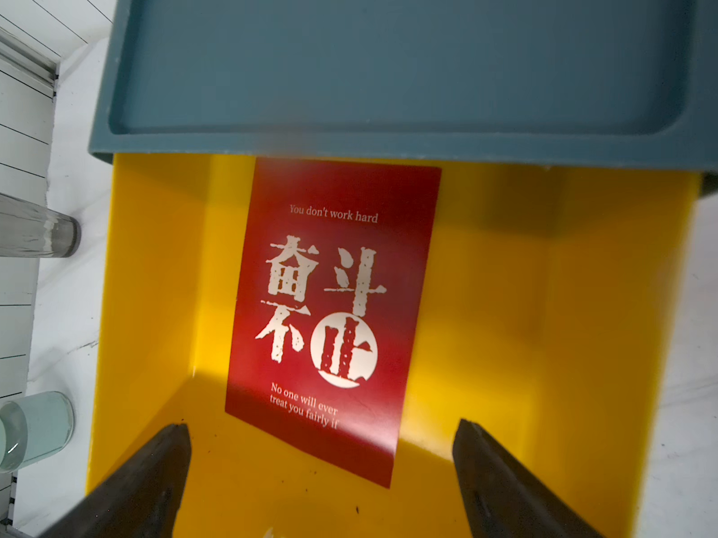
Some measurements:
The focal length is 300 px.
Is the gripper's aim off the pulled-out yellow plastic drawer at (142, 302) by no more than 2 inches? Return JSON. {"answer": false}
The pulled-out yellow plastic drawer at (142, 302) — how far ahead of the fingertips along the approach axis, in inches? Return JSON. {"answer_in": 2.7}
